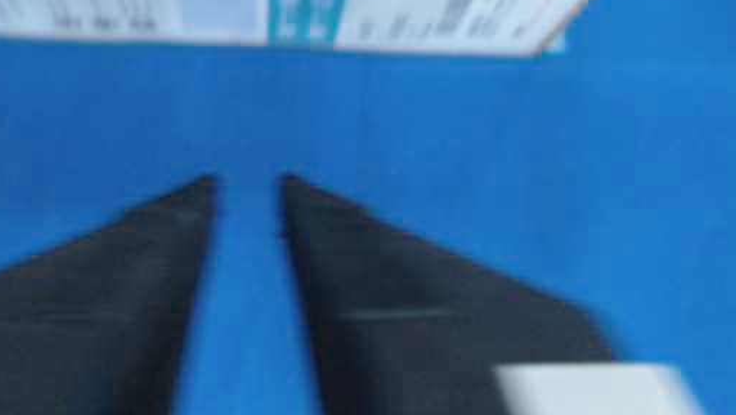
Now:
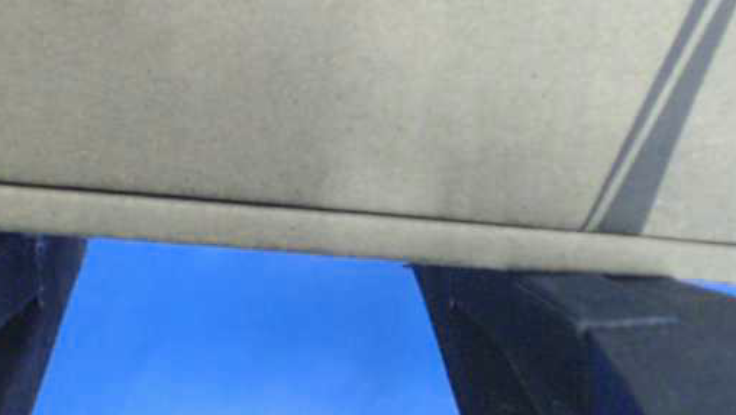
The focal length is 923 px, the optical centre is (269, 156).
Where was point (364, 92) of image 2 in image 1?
out of view
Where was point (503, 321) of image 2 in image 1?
on the gripper
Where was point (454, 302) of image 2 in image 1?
on the gripper
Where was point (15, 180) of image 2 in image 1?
moved
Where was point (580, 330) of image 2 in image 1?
on the gripper
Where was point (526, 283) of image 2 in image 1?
on the gripper
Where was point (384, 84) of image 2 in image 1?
out of view
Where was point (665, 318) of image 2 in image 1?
on the gripper
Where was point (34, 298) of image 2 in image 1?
on the gripper
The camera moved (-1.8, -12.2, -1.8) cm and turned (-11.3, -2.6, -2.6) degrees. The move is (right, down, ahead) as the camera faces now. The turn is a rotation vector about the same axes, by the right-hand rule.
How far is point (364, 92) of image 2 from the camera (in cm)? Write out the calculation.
Same point in image 1: out of view, so can't triangulate
Estimated depth ≈ 9.7 cm
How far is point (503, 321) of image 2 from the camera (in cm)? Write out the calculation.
Same point in image 1: it moves with the camera, so can't triangulate
Estimated depth ≈ 11.6 cm
